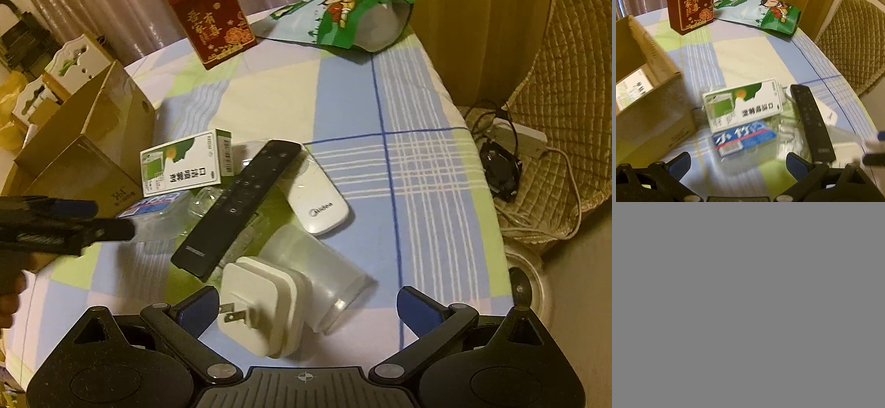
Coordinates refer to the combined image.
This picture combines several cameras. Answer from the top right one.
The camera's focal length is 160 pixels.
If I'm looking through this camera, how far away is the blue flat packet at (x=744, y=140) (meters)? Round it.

0.19 meters.

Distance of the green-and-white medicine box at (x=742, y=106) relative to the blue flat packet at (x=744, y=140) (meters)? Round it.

0.05 meters.

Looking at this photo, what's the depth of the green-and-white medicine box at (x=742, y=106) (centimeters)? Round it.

22 centimeters.

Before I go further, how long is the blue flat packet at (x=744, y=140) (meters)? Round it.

0.08 meters.

